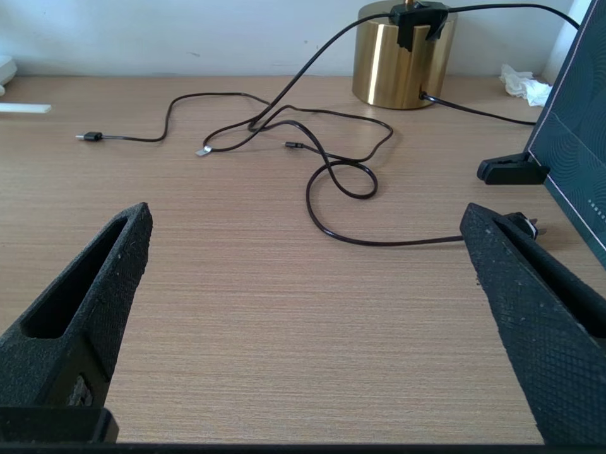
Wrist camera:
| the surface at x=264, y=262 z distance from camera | 0.345 m |
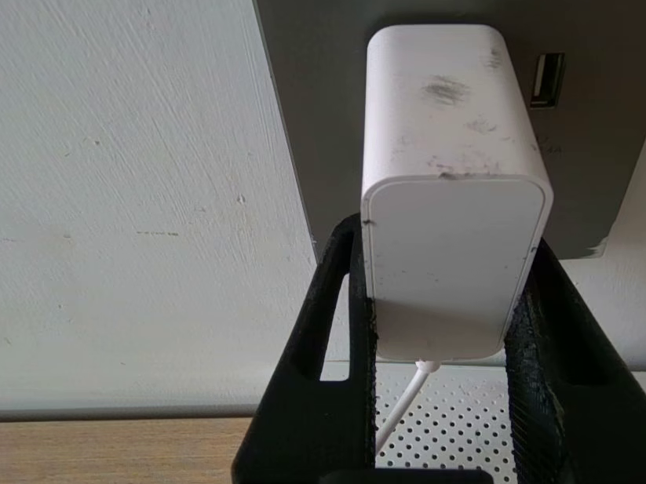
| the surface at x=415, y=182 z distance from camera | 0.080 m |
